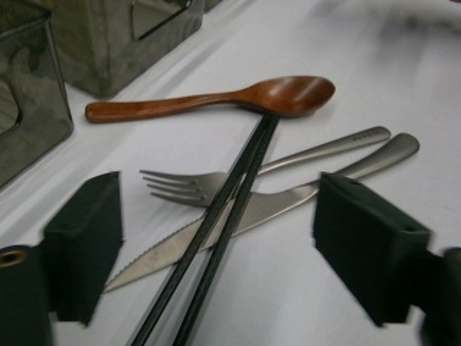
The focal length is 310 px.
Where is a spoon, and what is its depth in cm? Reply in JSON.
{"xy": [285, 97], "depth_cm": 22.9}
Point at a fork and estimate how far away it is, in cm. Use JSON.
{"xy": [190, 191], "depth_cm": 18.2}
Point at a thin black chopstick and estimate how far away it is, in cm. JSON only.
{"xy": [235, 216], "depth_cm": 17.5}
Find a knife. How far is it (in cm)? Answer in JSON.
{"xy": [268, 205], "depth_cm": 18.3}
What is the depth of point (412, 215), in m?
0.19
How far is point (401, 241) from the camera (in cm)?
6.5
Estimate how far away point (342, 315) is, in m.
0.15
